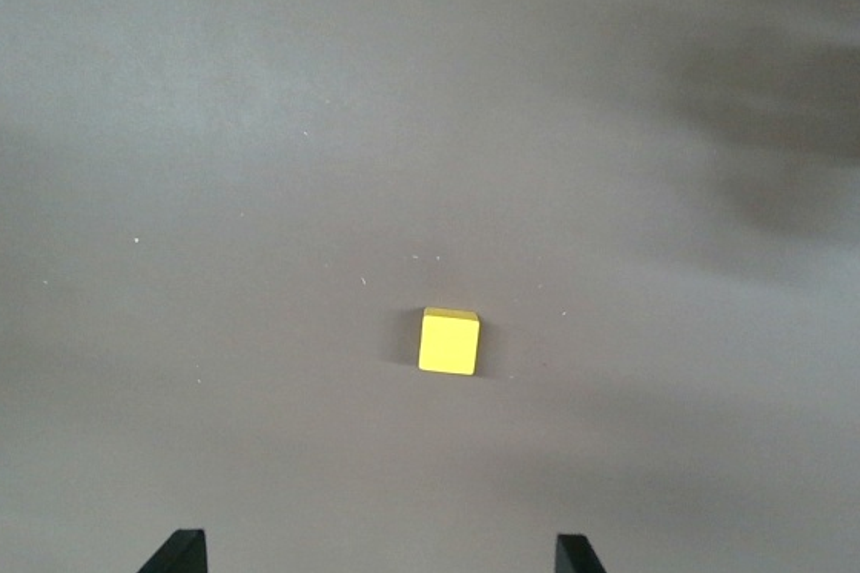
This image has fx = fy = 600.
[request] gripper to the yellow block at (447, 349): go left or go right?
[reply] right
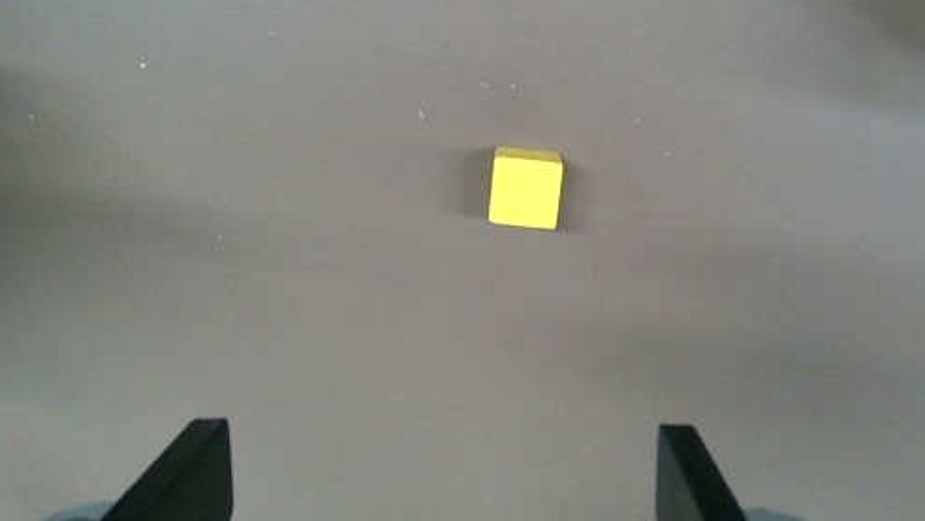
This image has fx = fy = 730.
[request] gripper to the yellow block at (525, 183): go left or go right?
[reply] right
